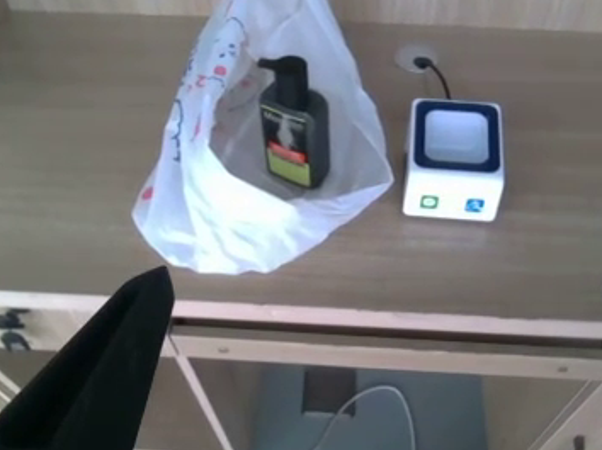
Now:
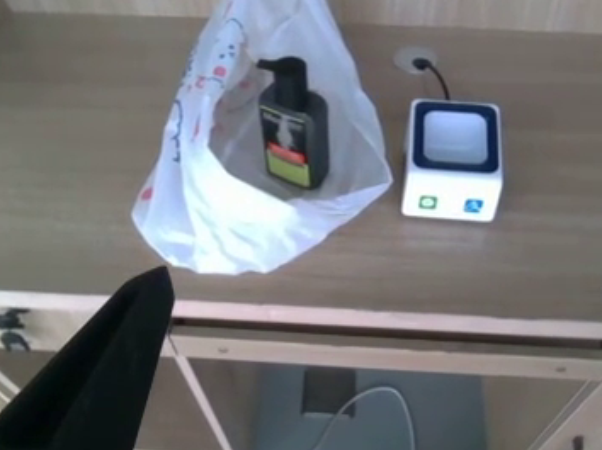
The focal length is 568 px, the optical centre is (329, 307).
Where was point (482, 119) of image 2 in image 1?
[483, 118]
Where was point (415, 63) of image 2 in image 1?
[416, 62]
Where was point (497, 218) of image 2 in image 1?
[498, 217]
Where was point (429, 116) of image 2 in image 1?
[430, 115]
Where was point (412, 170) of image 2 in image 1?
[413, 170]
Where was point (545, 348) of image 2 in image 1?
[546, 348]
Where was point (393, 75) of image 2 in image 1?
[394, 74]
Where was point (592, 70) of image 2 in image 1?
[593, 69]
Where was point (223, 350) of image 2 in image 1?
[224, 350]
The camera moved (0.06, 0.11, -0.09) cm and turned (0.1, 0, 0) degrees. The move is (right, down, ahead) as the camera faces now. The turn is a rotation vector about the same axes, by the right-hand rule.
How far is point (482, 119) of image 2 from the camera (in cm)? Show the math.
Same point in image 1: (483, 118)
Lens distortion: small
Corrected for the turn = (483, 118) rotated by (-0.1, 0, 0) degrees = (483, 119)
Disparity in x = 483 − 482 = 1 px, too small to triangulate
Estimated depth ≈ 57.5 cm
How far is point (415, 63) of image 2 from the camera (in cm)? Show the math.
Same point in image 1: (416, 62)
Lens distortion: small
Corrected for the turn = (416, 62) rotated by (-0.1, 0, 0) degrees = (416, 63)
Disparity in x = 416 − 415 = 1 px, too small to triangulate
Estimated depth ≈ 73.1 cm
